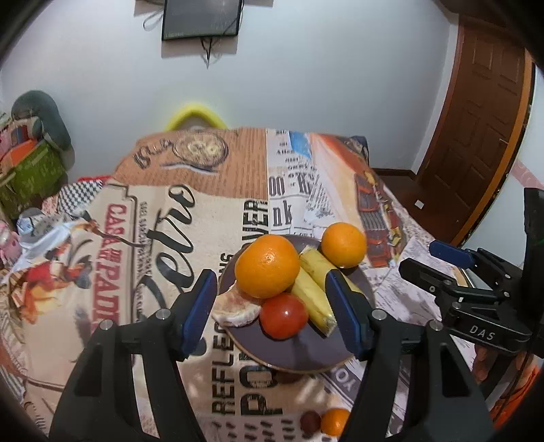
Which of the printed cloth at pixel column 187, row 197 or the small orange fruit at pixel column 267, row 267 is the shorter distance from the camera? the small orange fruit
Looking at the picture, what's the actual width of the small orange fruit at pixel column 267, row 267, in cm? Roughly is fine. approx. 6 cm
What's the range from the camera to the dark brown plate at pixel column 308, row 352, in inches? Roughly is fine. approx. 7 in
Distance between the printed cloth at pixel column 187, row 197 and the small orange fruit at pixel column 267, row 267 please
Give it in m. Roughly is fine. approx. 0.22 m
